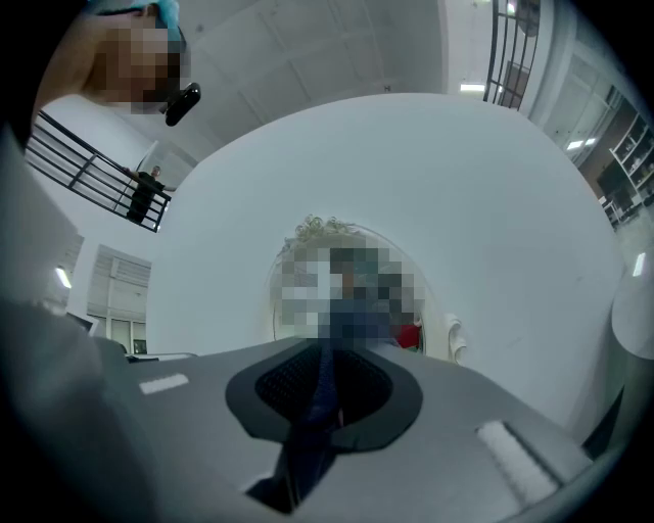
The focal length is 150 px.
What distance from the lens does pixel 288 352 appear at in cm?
7.7

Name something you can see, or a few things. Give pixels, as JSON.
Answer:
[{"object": "cloth", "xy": [312, 429]}]

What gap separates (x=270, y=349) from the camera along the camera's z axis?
7.9 centimetres

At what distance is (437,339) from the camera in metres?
0.301

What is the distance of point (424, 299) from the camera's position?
0.352 metres

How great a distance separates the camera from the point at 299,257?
0.544 metres
